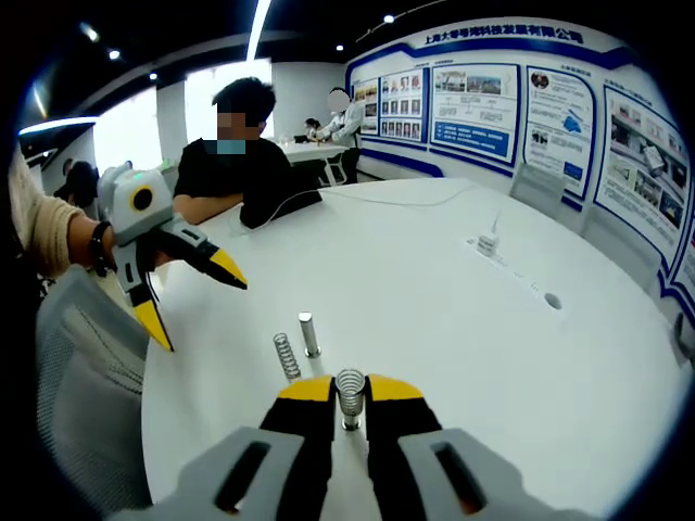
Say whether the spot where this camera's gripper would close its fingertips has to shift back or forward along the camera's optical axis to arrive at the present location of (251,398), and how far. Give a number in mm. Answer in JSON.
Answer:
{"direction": "forward", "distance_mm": 51}

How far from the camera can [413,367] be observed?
0.209m

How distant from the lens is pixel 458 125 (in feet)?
6.170

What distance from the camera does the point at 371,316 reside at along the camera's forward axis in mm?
269

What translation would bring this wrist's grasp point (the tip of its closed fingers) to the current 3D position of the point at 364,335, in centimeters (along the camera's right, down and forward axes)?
(1.0, 1.3, 12.0)

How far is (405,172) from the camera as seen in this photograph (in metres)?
2.981

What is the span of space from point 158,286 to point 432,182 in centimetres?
92.8

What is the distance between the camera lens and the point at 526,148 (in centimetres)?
133.0

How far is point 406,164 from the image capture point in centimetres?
290.0

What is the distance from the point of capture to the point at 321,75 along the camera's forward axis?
320.4 cm

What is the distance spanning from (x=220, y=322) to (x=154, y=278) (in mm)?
236

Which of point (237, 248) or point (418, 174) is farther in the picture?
point (418, 174)

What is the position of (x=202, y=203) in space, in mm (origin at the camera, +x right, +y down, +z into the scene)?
(-419, -182, 528)

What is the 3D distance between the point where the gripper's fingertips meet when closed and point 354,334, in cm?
12.2

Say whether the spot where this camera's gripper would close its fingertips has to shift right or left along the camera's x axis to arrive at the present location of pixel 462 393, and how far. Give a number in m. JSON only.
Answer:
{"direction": "right", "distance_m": 0.103}

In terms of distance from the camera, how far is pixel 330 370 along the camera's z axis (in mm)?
209

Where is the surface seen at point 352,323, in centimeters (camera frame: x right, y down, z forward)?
(0.1, 6.5, 26.0)

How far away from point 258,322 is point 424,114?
9.694 ft

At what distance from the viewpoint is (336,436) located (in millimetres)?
152

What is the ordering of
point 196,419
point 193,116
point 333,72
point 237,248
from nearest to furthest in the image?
1. point 196,419
2. point 237,248
3. point 193,116
4. point 333,72

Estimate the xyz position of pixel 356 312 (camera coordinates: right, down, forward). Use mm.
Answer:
(7, 54, 276)

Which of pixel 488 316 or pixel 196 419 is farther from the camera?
pixel 488 316

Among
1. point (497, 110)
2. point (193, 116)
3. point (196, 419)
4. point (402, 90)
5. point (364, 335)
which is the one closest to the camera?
point (196, 419)

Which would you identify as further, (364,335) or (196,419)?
(364,335)

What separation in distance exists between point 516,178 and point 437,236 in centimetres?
159.7

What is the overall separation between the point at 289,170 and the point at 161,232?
1.143ft

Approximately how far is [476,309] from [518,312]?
7.5 cm
